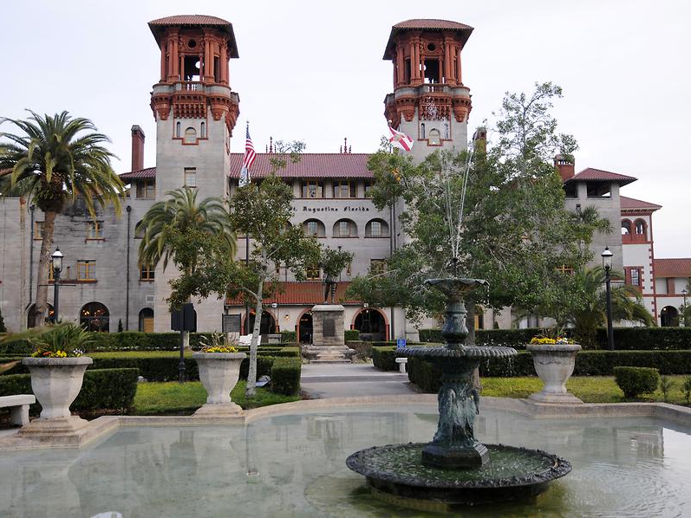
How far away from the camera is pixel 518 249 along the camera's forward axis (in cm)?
1944

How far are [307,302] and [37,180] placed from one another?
22.3 metres

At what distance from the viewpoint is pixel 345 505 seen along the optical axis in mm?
7337

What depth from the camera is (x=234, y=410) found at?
13710mm

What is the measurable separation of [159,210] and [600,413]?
3092 centimetres

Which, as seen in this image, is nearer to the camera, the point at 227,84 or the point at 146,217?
the point at 146,217

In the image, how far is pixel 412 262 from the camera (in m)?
19.0

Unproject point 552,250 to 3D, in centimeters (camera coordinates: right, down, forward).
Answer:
(646, -26, 1943)

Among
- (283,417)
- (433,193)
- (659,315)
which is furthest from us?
(659,315)

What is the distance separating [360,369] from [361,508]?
73.9 ft

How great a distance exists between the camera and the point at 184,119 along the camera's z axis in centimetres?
4552

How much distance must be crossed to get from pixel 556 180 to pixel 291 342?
2308cm

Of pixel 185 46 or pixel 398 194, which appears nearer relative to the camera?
pixel 398 194

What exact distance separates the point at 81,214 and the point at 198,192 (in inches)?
473

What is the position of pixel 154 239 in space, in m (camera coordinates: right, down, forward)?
(-12.02, -1.23, 38.73)

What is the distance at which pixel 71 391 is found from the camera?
11.3 m

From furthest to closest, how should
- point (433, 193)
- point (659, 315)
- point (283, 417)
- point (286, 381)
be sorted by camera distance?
point (659, 315) > point (433, 193) > point (286, 381) > point (283, 417)

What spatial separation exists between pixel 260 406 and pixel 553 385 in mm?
7336

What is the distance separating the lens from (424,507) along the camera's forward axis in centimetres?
725

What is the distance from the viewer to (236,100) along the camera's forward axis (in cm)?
4768

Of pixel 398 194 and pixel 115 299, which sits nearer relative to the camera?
pixel 398 194

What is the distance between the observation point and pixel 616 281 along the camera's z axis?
156ft

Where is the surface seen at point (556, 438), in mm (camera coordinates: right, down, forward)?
(4033, 3446, 11929)
